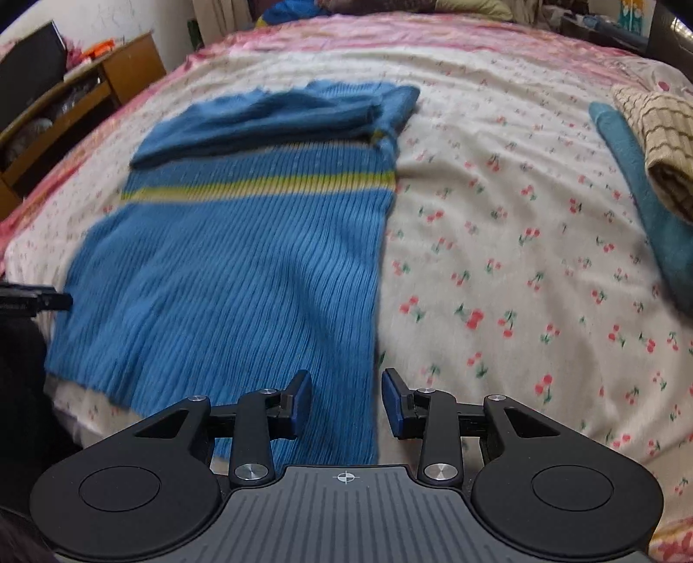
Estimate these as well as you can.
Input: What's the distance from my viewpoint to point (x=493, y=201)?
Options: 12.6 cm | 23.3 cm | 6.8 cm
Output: 23.3 cm
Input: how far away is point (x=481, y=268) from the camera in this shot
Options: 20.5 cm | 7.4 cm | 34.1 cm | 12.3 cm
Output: 20.5 cm
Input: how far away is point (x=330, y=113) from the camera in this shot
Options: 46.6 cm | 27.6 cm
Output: 27.6 cm
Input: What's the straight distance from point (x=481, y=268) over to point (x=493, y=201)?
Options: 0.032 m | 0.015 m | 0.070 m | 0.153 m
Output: 0.070 m
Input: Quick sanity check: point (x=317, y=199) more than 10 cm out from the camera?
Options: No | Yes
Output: Yes
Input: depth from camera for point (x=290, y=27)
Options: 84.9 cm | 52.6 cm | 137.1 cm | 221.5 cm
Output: 84.9 cm
